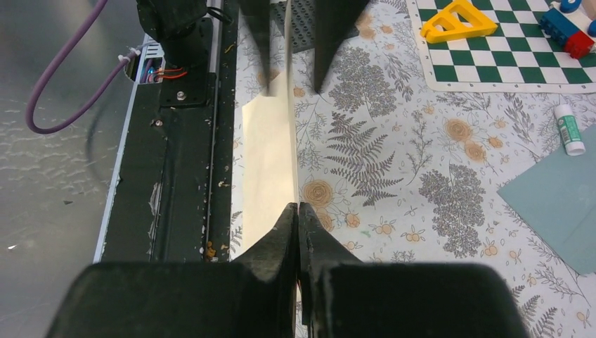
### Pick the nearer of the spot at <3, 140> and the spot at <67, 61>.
The spot at <3, 140>

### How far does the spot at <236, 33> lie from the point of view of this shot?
About 54.4 centimeters

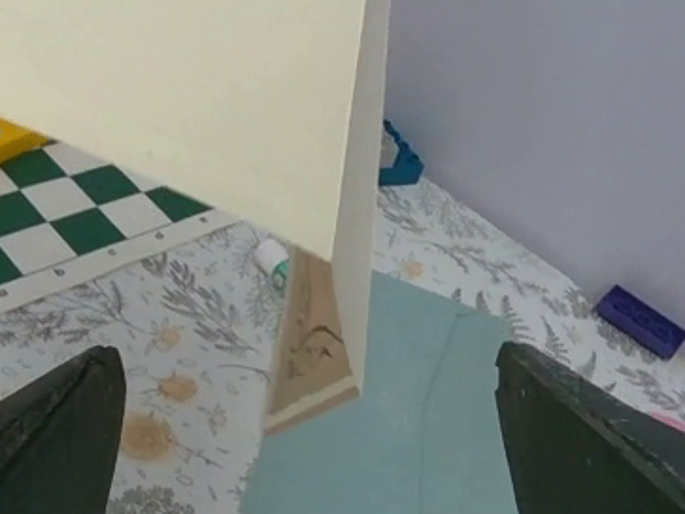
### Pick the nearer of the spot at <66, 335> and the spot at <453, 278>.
The spot at <66, 335>

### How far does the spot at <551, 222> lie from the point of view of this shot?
About 64.1 centimeters

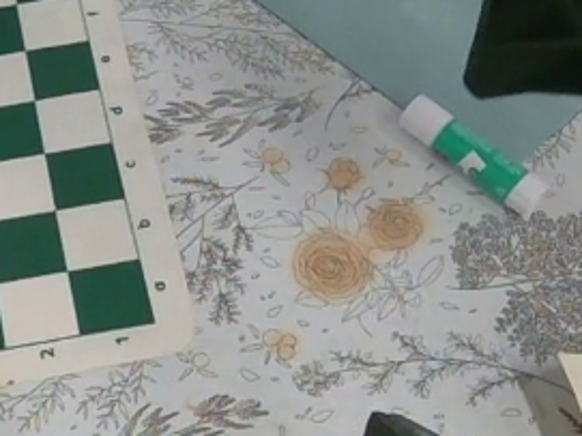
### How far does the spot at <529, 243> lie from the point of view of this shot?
About 50.2 centimeters

